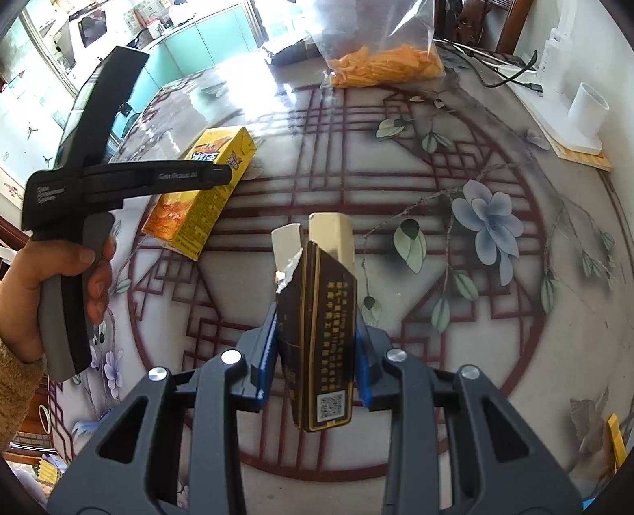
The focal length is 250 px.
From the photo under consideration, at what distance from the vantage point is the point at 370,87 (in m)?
0.27

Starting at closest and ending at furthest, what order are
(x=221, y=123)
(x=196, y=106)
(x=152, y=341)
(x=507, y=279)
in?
1. (x=507, y=279)
2. (x=152, y=341)
3. (x=221, y=123)
4. (x=196, y=106)

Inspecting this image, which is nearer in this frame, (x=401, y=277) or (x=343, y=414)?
(x=343, y=414)

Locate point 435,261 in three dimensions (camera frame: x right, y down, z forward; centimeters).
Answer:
(8.8, 0.3, 17.1)

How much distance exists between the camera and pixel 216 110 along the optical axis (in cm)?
31.2

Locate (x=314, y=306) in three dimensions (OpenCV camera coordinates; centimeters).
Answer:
(-0.1, 1.7, 8.7)

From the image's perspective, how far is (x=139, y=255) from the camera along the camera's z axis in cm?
23.0

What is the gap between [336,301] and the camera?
3.57 inches

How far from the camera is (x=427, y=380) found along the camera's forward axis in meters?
0.06

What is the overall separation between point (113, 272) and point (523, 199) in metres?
0.45

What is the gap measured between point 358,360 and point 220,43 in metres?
2.75

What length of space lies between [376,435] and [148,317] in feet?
0.73

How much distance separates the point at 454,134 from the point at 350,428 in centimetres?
28.4

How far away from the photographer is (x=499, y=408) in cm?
4.7

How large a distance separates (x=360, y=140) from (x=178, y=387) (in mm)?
247

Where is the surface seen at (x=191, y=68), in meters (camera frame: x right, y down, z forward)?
(-1.338, -1.989, 1.833)

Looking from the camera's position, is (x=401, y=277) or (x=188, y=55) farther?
(x=188, y=55)

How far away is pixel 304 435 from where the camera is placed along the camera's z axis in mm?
141

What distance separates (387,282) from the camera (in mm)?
173

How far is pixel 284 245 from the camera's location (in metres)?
0.12

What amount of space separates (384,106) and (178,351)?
1.090ft

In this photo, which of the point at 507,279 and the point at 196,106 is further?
the point at 196,106

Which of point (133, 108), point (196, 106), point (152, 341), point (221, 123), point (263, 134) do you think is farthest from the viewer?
point (133, 108)
